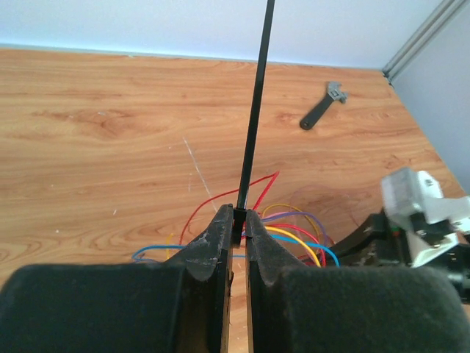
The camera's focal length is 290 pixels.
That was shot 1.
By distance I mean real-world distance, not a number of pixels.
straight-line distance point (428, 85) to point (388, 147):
26 cm
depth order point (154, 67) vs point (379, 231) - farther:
point (154, 67)
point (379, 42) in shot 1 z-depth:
71 cm
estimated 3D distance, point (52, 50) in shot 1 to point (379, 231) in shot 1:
54 cm
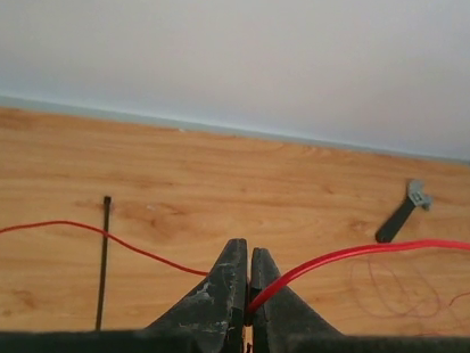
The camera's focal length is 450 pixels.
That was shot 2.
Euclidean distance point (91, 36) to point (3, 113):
14 cm
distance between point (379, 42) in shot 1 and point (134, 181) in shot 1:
68 cm
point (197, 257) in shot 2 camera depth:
53 cm
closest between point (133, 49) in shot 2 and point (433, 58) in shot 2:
point (133, 49) in shot 2
